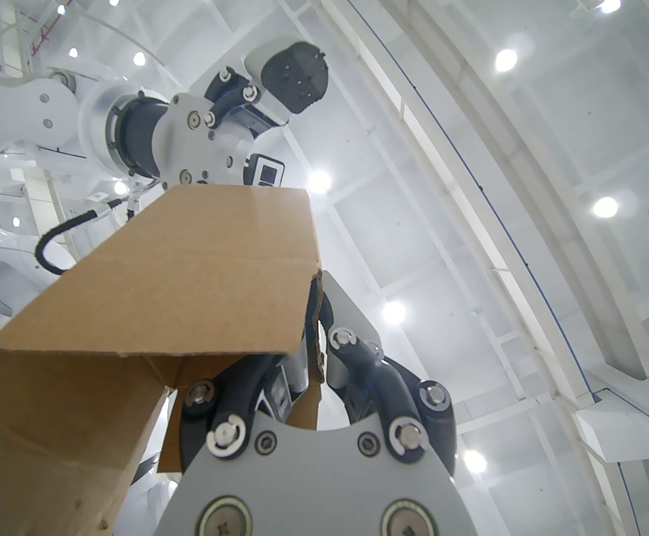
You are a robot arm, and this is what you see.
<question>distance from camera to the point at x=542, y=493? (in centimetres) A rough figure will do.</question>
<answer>593 centimetres</answer>
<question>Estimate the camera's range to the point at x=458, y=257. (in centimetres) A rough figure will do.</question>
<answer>670 centimetres</answer>
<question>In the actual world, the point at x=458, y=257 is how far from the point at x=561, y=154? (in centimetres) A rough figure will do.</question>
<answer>322 centimetres</answer>
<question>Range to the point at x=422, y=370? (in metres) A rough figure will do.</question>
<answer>7.55 metres</answer>
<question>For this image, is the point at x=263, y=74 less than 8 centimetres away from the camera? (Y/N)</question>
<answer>N</answer>
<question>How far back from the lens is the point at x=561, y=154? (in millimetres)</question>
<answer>5067 millimetres</answer>
